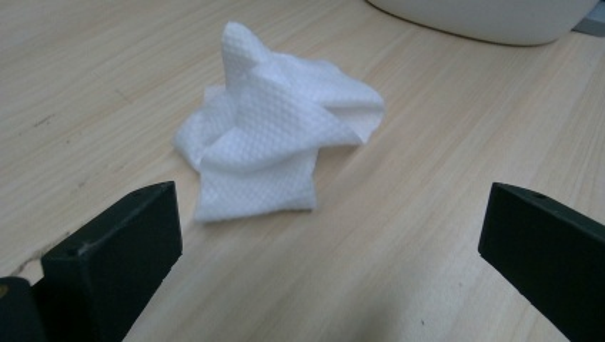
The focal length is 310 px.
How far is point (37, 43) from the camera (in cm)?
22.5
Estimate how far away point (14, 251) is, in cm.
14.4
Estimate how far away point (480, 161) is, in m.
0.17
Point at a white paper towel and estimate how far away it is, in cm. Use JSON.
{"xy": [290, 109], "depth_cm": 14.0}
